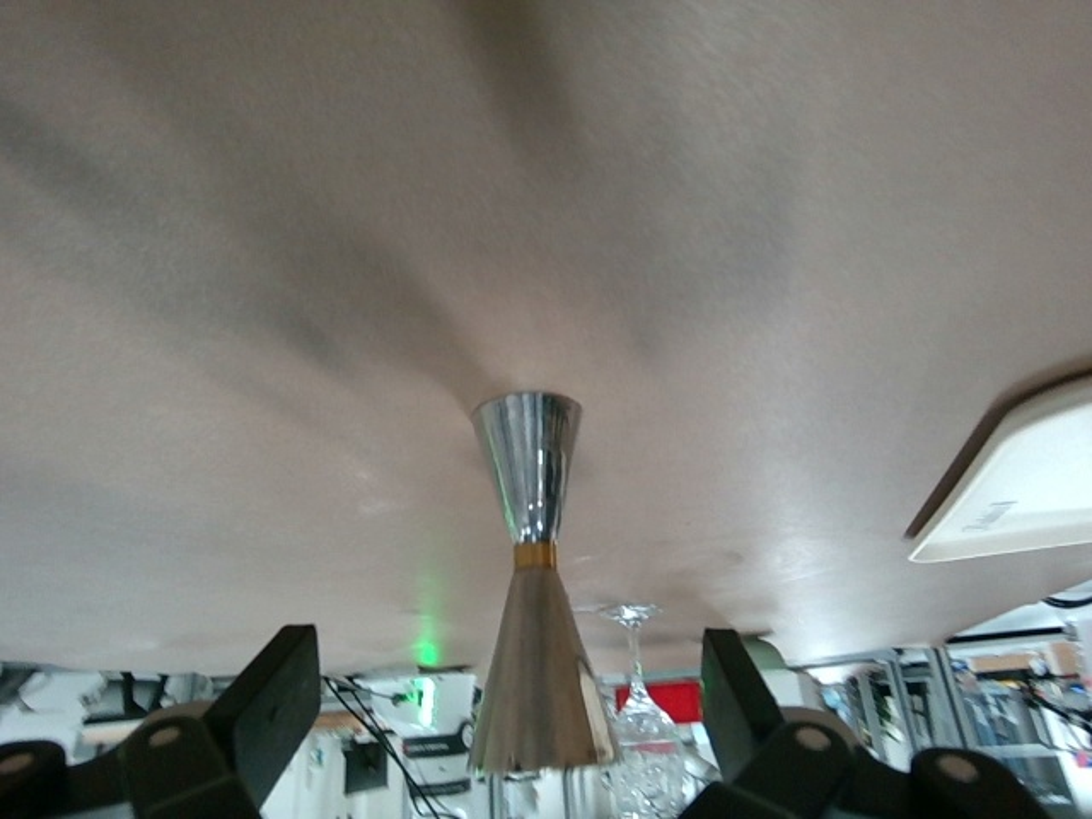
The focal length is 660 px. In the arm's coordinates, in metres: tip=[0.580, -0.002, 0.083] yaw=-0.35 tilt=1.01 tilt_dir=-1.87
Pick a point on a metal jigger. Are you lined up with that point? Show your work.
Metal jigger: at (543, 717)
Where the gripper would land if lowered straight down: (491, 364)
Error right in the image ≈ 0.007 m
Error up in the image ≈ -0.028 m
Image right, in the arm's axes = (cos(yaw), sin(yaw)) = (cos(-0.35), sin(-0.35)) = (0.939, -0.343)
Image up, in the arm's axes = (-sin(yaw), cos(yaw)) = (0.343, 0.939)
Move = error right × image right + error up × image up = 0.007 × (0.939, -0.343) + (-0.028) × (0.343, 0.939) = (-0.003, -0.029) m
Goal = tip + move = (0.580, -0.002) + (-0.003, -0.029) = (0.577, -0.031) m
Distance to move = √((-0.003)² + (-0.029)²) = 0.029 m
Lined up (within 0.02 m)? 0.029 ≥ 0.02, so no
